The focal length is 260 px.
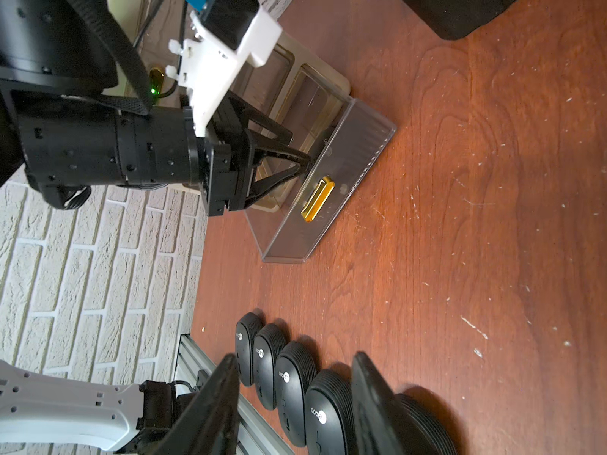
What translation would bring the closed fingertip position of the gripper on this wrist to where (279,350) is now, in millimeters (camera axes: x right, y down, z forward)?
(-30, 96, 230)

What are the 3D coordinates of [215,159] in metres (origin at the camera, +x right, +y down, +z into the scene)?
(-0.064, -0.046, 0.184)

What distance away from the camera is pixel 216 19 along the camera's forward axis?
5.43 inches

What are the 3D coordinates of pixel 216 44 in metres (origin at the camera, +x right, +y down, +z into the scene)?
(-0.051, -0.099, 0.147)

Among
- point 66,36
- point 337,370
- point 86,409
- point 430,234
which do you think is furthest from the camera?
point 86,409

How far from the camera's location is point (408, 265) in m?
0.226

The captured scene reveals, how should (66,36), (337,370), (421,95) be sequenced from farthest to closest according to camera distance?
(337,370) > (421,95) > (66,36)

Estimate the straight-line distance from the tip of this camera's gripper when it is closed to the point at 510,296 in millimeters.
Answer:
155

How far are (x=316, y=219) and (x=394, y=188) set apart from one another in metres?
0.089

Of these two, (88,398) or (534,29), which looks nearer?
(534,29)

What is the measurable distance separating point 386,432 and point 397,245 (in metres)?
0.190

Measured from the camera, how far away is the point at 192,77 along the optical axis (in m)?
0.174

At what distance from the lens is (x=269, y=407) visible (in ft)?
1.088

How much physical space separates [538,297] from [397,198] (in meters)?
0.121

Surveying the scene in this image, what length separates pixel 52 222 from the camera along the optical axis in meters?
0.567

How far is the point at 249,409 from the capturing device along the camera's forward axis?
38.9 centimetres

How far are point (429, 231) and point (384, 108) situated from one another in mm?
136

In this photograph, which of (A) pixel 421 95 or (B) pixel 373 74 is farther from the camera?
(B) pixel 373 74

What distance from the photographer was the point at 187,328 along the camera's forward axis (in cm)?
73.4

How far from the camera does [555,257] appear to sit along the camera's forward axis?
6.14 inches

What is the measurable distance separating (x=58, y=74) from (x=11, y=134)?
4.5 cm

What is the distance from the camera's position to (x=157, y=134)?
0.181 m

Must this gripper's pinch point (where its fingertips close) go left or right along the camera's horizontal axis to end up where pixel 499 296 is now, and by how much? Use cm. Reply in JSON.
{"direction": "right", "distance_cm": 13.2}

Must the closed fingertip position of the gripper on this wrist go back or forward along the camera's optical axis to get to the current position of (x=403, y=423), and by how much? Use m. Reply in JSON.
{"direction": "back", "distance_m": 0.032}

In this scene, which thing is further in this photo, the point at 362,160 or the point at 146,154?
the point at 362,160

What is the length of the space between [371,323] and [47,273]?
27.91 inches

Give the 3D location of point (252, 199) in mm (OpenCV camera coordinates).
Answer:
(-49, -25, 240)
